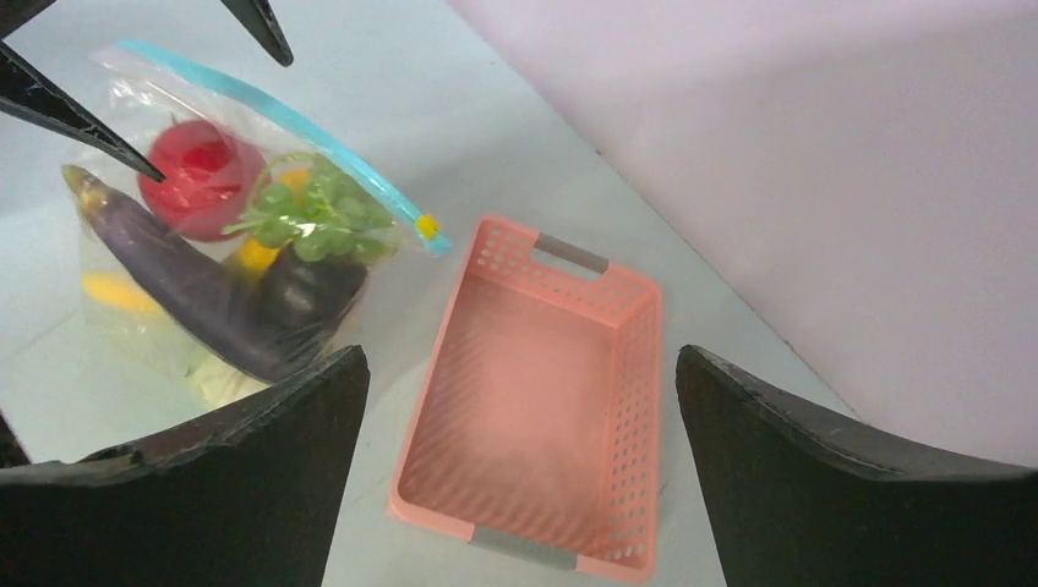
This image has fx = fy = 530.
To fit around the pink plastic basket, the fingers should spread 219mm.
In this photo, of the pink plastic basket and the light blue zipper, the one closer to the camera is the light blue zipper.
